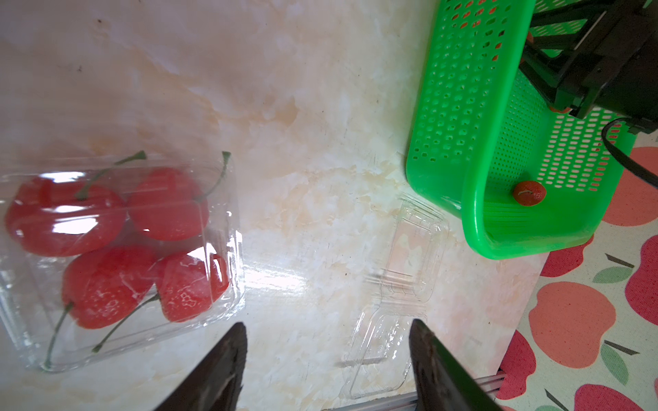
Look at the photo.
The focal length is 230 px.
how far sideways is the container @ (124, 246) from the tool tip 10.9 cm to the left, roughly.
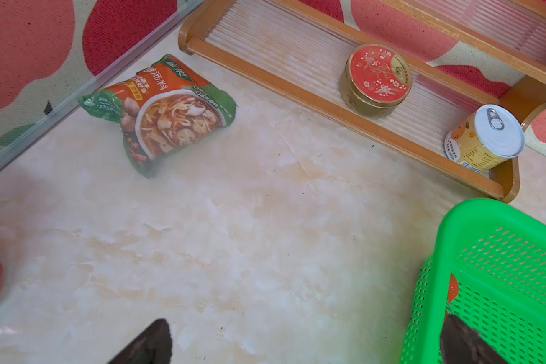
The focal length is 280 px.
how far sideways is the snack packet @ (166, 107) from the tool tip 15.8 cm to the left, roughly.
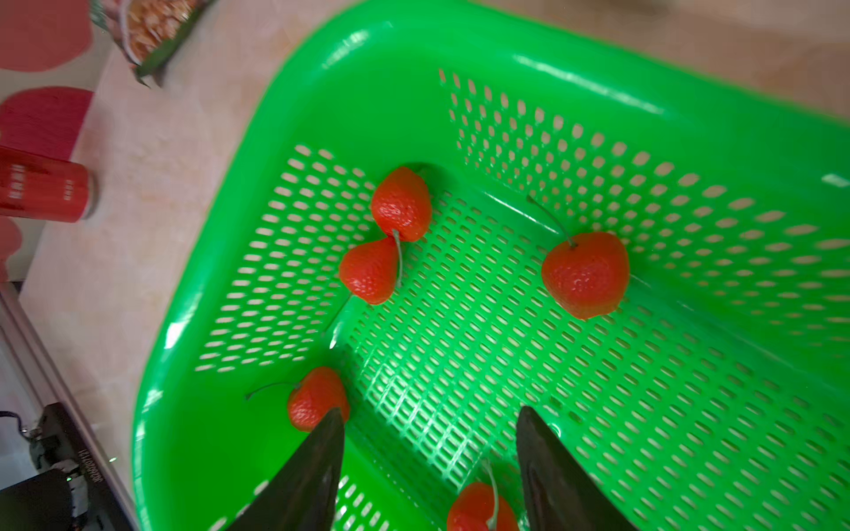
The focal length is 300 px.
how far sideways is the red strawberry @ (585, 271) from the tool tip 7.8 cm to the right, roughly.
